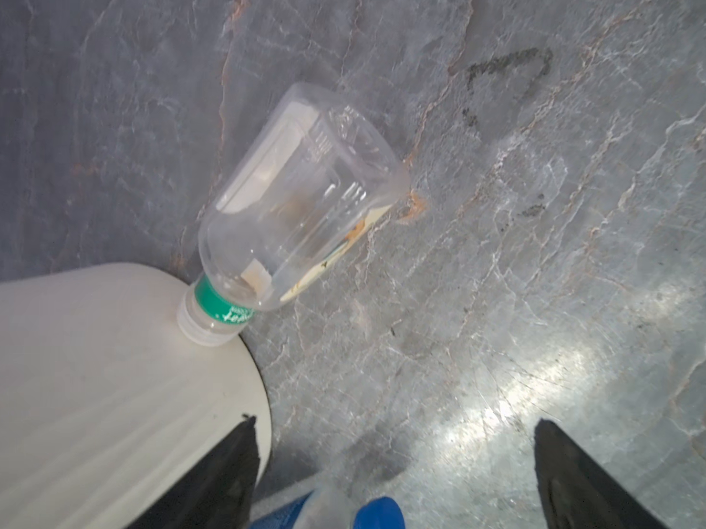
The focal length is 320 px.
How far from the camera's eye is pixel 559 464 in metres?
0.075

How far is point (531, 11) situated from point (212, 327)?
236mm

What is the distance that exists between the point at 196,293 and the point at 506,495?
0.234 metres

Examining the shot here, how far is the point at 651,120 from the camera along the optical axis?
134mm

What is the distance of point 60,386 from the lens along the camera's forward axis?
0.164 meters

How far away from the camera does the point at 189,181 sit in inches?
9.31

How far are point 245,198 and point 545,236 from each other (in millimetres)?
157

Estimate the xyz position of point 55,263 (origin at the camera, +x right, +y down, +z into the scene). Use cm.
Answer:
(-24.3, -0.1, 30.3)

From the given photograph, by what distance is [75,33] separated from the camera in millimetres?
239

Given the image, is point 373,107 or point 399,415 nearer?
point 373,107

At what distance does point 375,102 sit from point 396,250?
8.0 cm

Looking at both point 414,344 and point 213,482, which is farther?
point 414,344

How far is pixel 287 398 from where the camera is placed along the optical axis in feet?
0.834

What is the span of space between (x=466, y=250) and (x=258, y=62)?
16.2 centimetres

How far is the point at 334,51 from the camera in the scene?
180 mm

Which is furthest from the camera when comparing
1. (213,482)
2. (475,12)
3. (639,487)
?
(639,487)

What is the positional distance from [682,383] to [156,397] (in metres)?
0.286

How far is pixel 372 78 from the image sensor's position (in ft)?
0.578

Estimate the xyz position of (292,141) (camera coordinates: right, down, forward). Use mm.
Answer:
(-25, -50, 143)

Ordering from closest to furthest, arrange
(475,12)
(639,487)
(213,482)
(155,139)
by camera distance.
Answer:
(213,482)
(475,12)
(639,487)
(155,139)

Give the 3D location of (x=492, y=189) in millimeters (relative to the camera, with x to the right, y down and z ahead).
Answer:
(78, -39, 167)

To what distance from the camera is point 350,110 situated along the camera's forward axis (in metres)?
0.184
